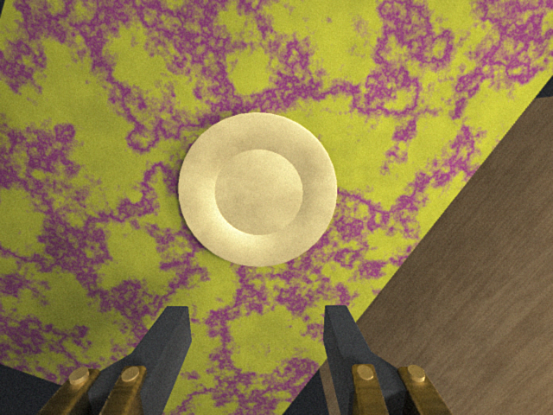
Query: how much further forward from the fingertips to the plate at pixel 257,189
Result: ~27.2 centimeters.
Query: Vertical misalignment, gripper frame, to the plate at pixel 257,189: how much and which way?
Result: Up 0.4 centimeters.
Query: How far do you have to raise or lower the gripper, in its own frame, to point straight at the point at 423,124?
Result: Up 9.5 centimeters.
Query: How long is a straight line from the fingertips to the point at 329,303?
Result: ~35.9 centimeters.
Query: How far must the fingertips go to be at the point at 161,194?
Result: ~31.3 centimeters.
